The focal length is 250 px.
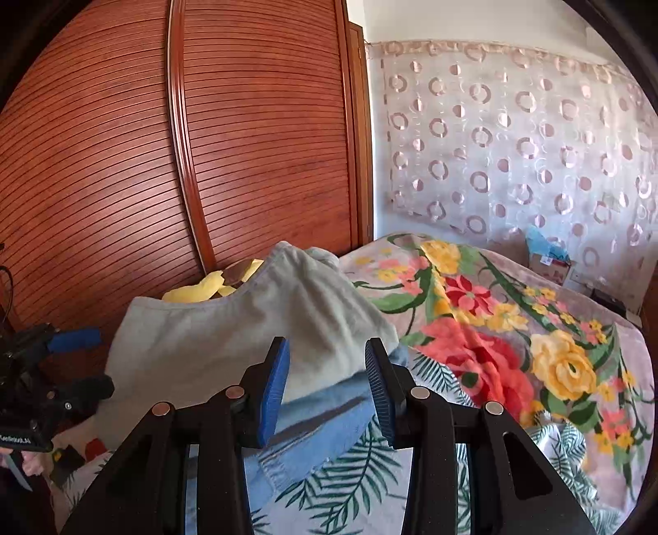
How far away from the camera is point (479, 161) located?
4.690ft

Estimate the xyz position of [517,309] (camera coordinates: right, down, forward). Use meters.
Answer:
(0.611, 0.087, 0.654)

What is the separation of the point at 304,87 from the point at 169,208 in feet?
2.328

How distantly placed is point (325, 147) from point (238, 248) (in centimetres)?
57.8

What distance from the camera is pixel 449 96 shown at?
1327 mm

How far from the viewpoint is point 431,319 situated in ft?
2.185

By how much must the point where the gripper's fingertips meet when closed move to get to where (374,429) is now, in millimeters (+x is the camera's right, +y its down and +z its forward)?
(51, 124, 117)

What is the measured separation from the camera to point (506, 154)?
4.111 ft

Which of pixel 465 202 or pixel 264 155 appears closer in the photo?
pixel 264 155

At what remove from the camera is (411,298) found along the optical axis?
0.761m

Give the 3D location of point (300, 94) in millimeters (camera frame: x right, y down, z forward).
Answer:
(-105, -756, 834)

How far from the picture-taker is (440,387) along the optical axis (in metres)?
0.405

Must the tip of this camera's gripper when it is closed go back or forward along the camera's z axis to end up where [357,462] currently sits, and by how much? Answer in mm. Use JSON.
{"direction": "forward", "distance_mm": 83}

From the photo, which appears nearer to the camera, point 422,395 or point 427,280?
point 422,395

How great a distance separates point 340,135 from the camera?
1054mm

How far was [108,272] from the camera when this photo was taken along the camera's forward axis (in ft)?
2.003

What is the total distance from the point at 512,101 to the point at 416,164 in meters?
0.973

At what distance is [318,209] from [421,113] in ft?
4.215

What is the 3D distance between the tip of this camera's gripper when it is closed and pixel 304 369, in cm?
2.0

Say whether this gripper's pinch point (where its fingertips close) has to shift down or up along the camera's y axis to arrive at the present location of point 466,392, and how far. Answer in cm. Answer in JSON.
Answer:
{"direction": "down", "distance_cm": 19.4}

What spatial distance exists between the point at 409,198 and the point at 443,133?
65.1 centimetres

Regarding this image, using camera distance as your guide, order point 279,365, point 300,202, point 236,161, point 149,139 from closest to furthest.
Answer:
point 279,365, point 149,139, point 236,161, point 300,202

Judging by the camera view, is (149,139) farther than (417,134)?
No

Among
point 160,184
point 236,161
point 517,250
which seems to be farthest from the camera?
point 517,250

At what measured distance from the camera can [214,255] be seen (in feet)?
2.840

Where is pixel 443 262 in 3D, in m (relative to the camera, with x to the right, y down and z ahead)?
(0.445, -0.074, 0.916)

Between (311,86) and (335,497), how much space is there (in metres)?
1.221
